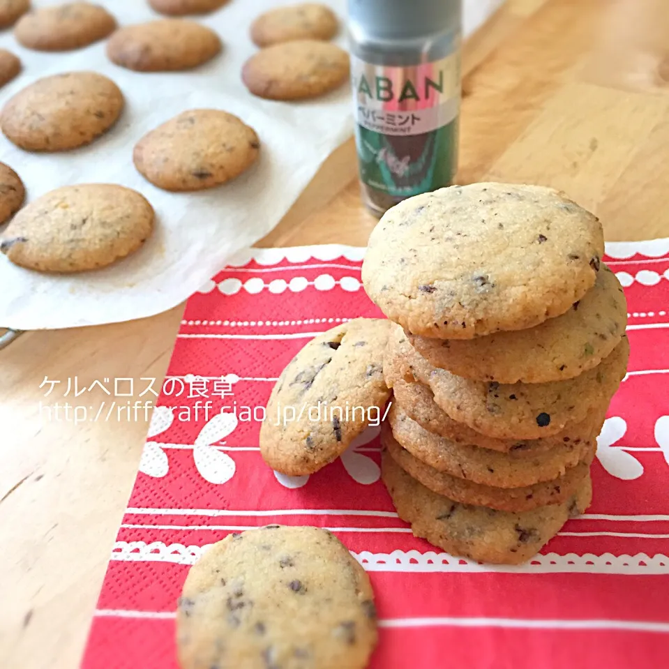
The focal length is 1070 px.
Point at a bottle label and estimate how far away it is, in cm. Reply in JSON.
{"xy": [407, 124], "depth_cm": 40.1}
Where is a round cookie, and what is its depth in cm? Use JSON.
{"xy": [515, 397], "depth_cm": 29.5}
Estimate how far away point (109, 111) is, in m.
0.475
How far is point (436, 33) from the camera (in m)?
0.377
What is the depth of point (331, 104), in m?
0.489
